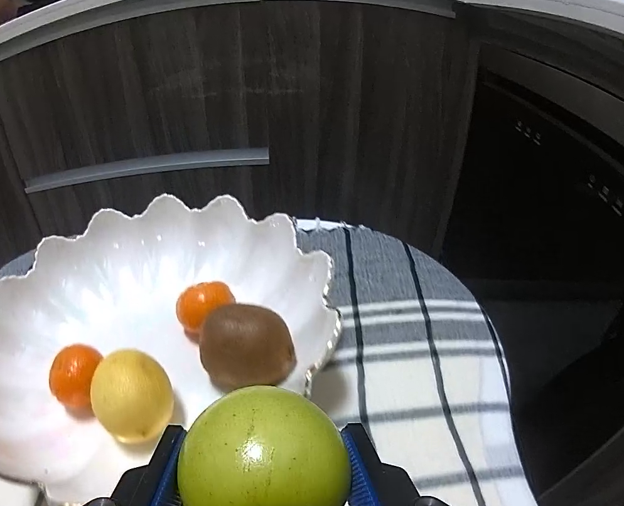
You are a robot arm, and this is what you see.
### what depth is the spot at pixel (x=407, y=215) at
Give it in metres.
0.881

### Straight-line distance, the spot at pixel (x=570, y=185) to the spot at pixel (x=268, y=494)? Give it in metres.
0.524

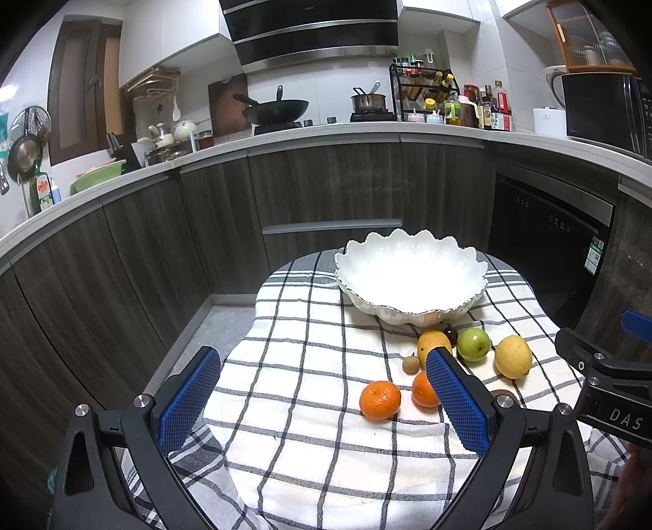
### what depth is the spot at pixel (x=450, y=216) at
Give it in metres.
0.915

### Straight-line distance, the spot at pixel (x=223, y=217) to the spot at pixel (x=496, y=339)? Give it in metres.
1.069

